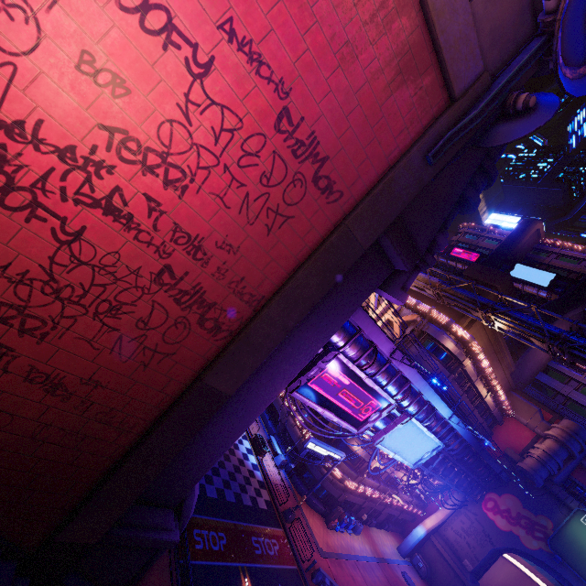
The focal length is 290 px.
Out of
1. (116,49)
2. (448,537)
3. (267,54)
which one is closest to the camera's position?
(116,49)

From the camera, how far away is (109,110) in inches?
222

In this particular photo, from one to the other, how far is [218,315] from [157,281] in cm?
188

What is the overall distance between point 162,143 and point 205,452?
10.6m

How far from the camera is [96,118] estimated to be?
5617 mm

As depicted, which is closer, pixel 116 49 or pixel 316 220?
pixel 116 49

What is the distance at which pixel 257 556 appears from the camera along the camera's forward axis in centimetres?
1942

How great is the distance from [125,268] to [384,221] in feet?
24.1

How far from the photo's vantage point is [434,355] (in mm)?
29719

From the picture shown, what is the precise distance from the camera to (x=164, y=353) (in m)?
8.05

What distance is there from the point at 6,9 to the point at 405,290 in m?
14.2

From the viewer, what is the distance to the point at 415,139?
8883 mm

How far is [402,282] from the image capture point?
13344mm

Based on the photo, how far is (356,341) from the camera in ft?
48.5

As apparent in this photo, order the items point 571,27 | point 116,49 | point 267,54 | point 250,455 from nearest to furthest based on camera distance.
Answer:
1. point 116,49
2. point 267,54
3. point 571,27
4. point 250,455

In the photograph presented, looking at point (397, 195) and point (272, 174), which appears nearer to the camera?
point (272, 174)

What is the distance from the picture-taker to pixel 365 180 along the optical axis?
8695 millimetres

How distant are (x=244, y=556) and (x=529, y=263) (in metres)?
70.0

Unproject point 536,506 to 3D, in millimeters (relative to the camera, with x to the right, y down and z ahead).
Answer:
(27846, 24490, 33562)

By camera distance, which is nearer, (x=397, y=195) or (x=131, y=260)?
(x=131, y=260)

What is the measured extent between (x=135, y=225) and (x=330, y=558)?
30615mm

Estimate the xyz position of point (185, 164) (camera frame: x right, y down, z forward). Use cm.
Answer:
(-240, -287, 654)

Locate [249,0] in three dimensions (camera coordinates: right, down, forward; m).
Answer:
(-0.88, -5.91, 5.92)
